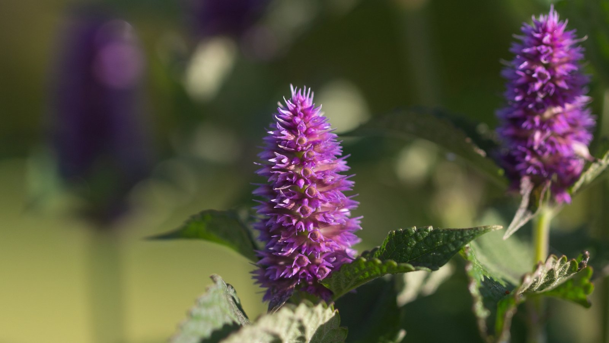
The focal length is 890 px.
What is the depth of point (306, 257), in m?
0.228
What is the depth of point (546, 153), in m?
0.248
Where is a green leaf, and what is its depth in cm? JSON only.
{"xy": [404, 255], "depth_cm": 22.4}
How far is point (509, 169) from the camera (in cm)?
26.0
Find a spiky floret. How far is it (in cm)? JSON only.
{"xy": [303, 201], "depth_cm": 22.2}
